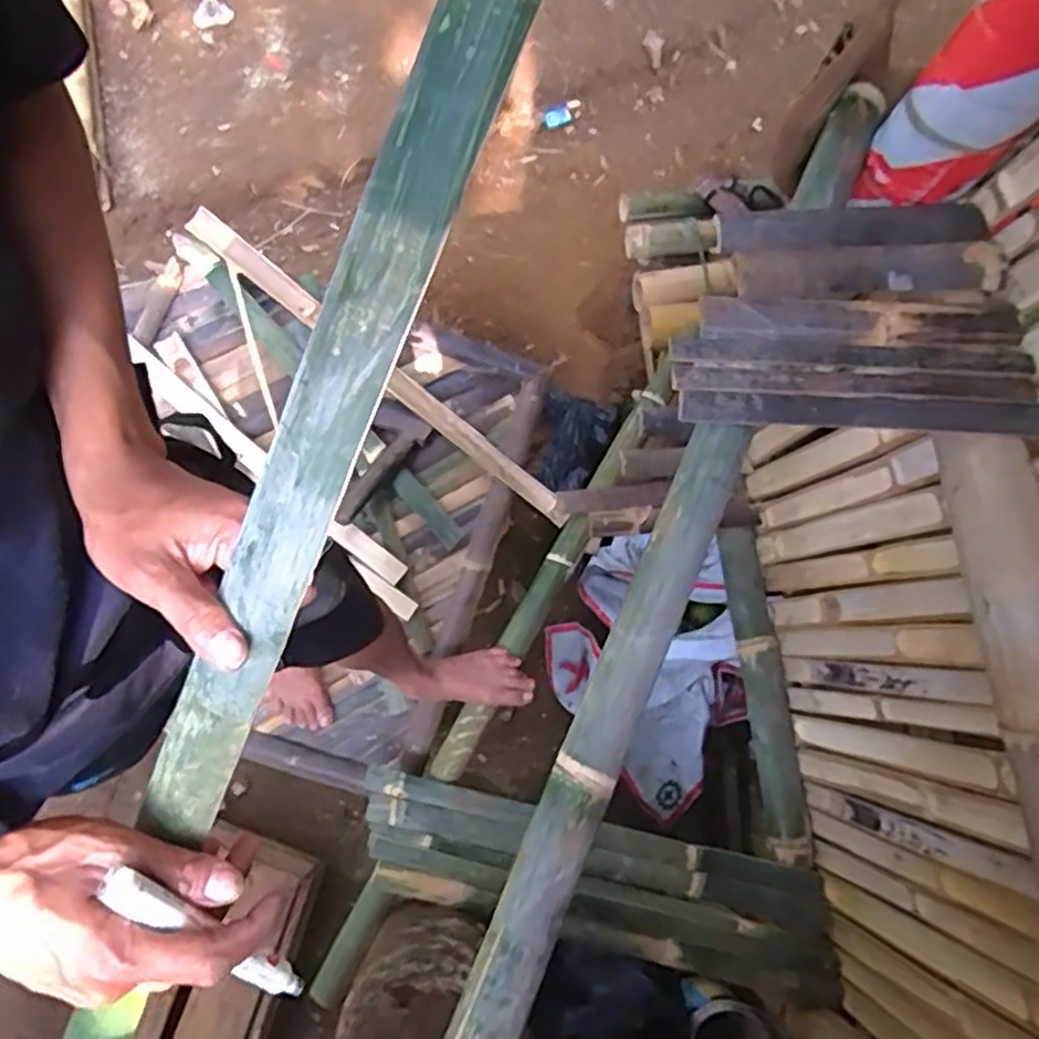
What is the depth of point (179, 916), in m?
0.349
